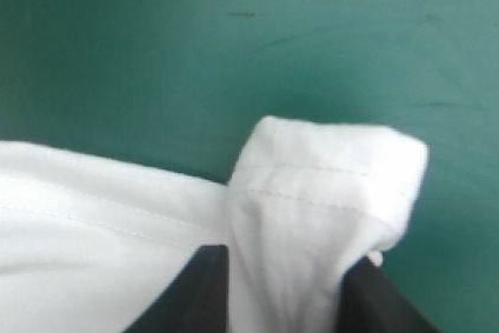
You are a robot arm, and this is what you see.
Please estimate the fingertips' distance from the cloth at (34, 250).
7.0cm
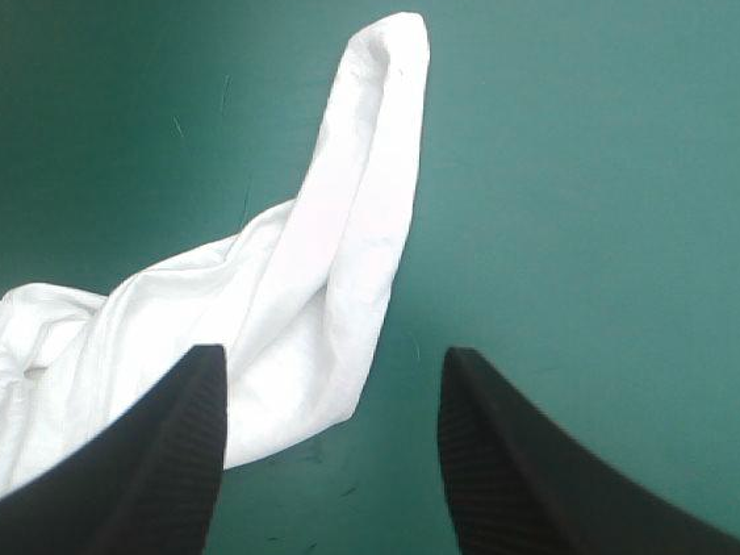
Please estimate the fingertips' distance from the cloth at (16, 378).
26.3cm
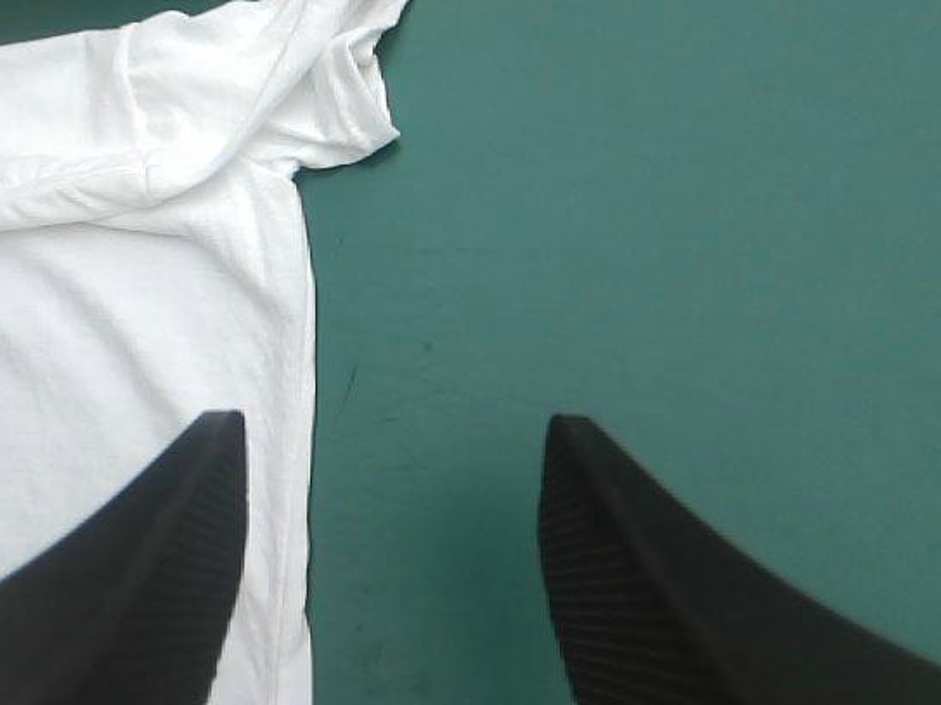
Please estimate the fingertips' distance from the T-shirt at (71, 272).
32.9cm
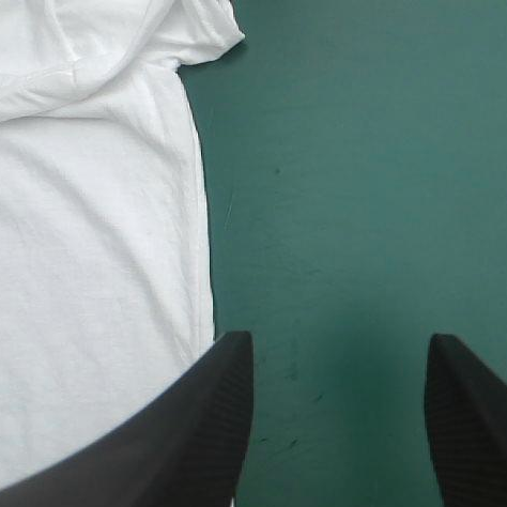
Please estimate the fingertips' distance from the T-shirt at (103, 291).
28.6cm
